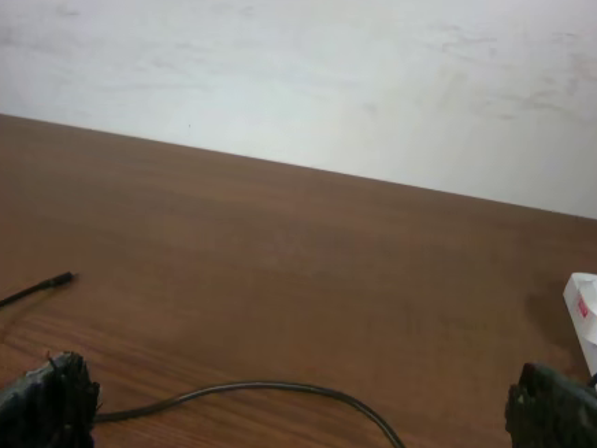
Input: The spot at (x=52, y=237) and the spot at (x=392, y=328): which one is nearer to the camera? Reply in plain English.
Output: Of the spot at (x=52, y=237) and the spot at (x=392, y=328), the shallower in depth is the spot at (x=392, y=328).
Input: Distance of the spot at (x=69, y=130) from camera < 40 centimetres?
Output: no
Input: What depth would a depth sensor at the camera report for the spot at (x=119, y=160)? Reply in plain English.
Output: From the lens, the spot at (x=119, y=160) is about 62.0 centimetres away.
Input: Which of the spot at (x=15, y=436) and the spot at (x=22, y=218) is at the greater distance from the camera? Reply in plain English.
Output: Depth comparison of the spot at (x=15, y=436) and the spot at (x=22, y=218): the farther is the spot at (x=22, y=218).
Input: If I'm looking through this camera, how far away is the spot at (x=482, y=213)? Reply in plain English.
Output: In camera coordinates, the spot at (x=482, y=213) has a depth of 55.9 centimetres.
